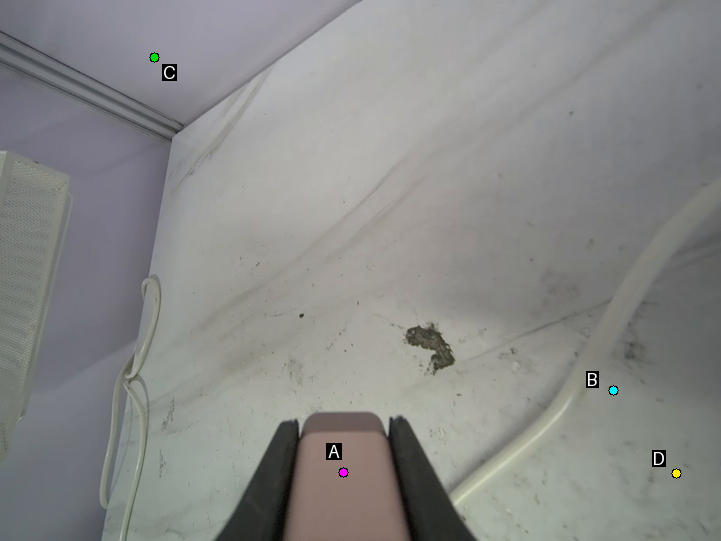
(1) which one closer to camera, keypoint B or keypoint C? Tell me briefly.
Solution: That's keypoint B.
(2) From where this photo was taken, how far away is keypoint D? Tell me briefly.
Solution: Close to 12 cm.
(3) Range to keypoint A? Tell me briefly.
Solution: It's 7 cm away.
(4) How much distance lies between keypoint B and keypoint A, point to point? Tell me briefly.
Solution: It's about 13 cm.
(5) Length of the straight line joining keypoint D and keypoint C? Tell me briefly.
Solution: About 61 cm.
